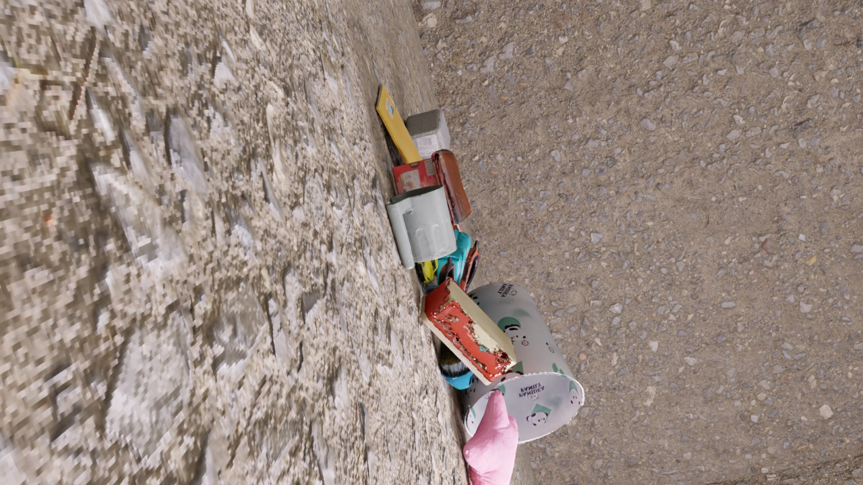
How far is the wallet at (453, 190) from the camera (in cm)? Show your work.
Edge pixels: (439, 150), (465, 219)
Real size across the line of sight ~ 12.2 cm
Size in pixels = sqrt((465 - 439)**2 + (219 - 150)**2) = 74 px
Focal length ~ 620 px
Distance from the camera = focal length * real size / size in pixels = 620 * 12.2 / 74 = 102.2 cm
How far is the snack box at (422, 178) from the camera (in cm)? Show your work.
Edge pixels: (453, 153), (453, 229)
Real size across the line of sight ~ 12.8 cm
Size in pixels = 229 - 153 = 76 px
Distance from the camera = focal length * real size / size in pixels = 620 * 12.8 / 76 = 104.4 cm
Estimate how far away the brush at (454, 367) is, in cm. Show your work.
Edge pixels: (439, 353), (471, 385)
Real size across the line of sight ~ 7.7 cm
Size in pixels = sqrt((471 - 439)**2 + (385 - 353)**2) = 45 px
Distance from the camera = focal length * real size / size in pixels = 620 * 7.7 / 45 = 106.1 cm
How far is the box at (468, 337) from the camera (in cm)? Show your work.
Edge pixels: (430, 291), (507, 372)
Real size across the line of sight ~ 17.9 cm
Size in pixels = sqrt((507 - 430)**2 + (372 - 291)**2) = 112 px
Distance from the camera = focal length * real size / size in pixels = 620 * 17.9 / 112 = 99.1 cm
